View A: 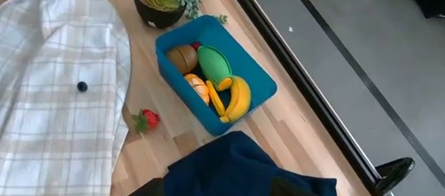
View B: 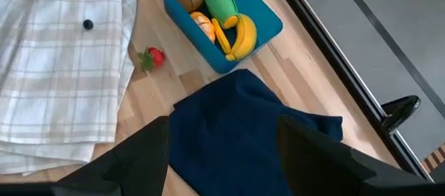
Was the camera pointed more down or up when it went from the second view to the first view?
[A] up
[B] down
[A] up
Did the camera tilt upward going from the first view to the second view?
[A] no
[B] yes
[A] no
